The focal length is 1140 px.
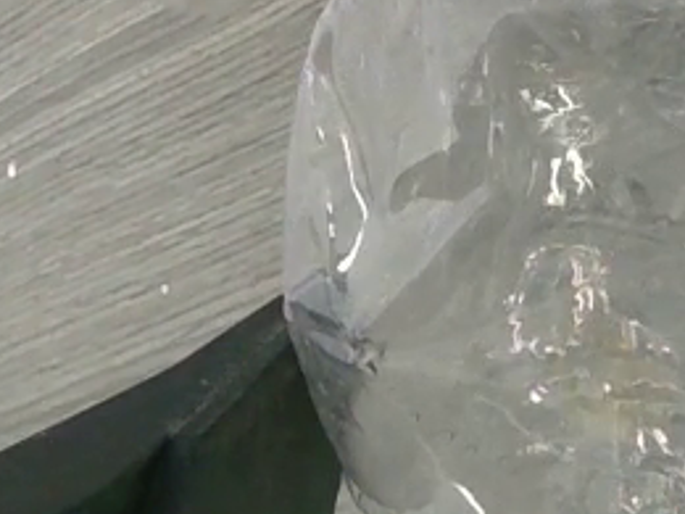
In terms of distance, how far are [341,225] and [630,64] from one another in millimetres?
31

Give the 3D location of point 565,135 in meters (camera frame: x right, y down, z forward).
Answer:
(0.020, -0.011, 0.099)

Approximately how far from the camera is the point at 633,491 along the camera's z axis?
110mm

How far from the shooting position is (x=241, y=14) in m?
0.236

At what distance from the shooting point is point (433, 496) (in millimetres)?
114

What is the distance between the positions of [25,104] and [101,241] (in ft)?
0.113

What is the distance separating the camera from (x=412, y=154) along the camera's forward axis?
0.340 ft

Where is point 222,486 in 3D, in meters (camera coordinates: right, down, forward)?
(-0.010, 0.020, 0.106)

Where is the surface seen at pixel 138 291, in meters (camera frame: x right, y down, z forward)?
(-0.044, 0.007, 0.275)

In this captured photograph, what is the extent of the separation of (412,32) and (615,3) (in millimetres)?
18

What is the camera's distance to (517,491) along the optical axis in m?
0.111

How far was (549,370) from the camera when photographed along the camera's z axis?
10.5 centimetres

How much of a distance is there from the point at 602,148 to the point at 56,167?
7.70 inches

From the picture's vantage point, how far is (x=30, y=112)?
0.273 m

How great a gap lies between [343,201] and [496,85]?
2.0 centimetres

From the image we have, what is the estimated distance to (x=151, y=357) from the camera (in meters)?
0.280

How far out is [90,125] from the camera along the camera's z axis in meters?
0.265
